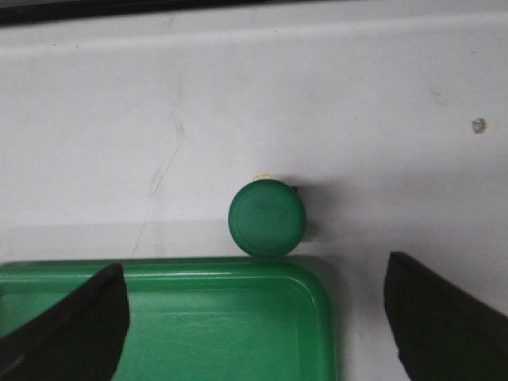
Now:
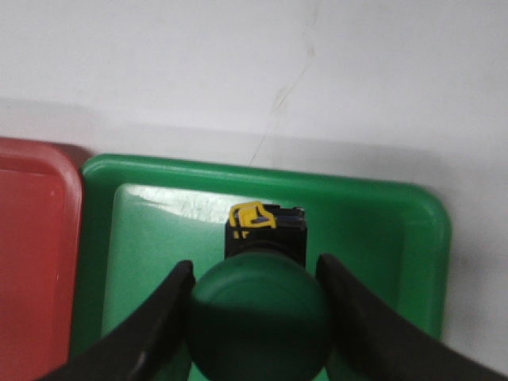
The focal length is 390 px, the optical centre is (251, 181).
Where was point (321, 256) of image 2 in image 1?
on the gripper
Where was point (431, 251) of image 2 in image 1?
[317, 328]
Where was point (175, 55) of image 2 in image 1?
[47, 151]
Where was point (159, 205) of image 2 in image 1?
hidden
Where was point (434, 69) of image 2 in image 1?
[301, 138]
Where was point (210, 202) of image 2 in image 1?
hidden
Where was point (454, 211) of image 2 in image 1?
[342, 278]
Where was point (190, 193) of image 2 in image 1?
hidden
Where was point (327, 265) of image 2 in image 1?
on the gripper
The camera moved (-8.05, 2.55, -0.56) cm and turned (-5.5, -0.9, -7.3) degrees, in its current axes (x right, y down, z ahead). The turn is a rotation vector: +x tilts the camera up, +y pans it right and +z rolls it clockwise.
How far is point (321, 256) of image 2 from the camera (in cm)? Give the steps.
Match in image 1: it moves with the camera, so can't triangulate
Depth by eye: about 11.3 cm
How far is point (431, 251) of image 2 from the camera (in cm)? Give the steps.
Match in image 1: (317, 328)
Lens distortion: small
With the camera's turn undone = (317, 328) rotated by (5.5, 0.9, 7.3) degrees = (305, 294)
Shift in x = 305 - 431 = -126 px
Pixels from centre = 305 - 251 = 54 px
Depth = (focal length * move right - pixels from centre * move ahead) / shift = (390 * (-8.05) - 54 * (-0.56)) / (-126) = (-3139.5 - (-30.24)) / (-126) = -3109.26 / (-126) = 24.7 cm
